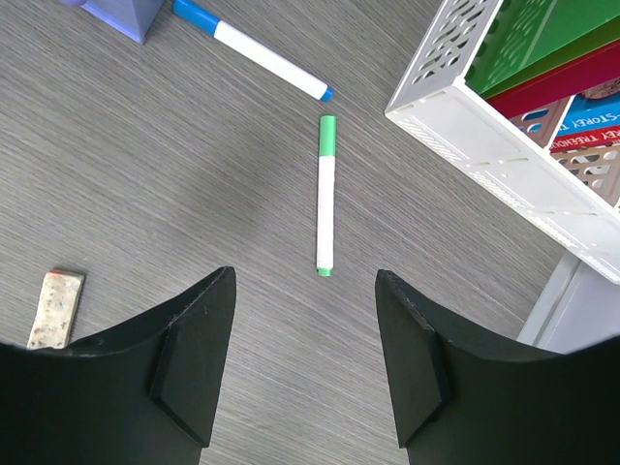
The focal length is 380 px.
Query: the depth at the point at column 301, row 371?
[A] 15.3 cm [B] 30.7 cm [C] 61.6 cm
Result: [B]
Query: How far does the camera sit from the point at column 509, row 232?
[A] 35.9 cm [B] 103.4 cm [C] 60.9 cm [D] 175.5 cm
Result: [A]
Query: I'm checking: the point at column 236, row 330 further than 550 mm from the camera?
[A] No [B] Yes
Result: [A]
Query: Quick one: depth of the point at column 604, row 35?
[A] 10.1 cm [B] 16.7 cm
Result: [B]
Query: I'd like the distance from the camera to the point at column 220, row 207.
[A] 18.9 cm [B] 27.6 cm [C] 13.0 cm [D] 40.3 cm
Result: [B]
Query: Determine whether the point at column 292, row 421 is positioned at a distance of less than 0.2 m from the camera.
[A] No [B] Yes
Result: [A]
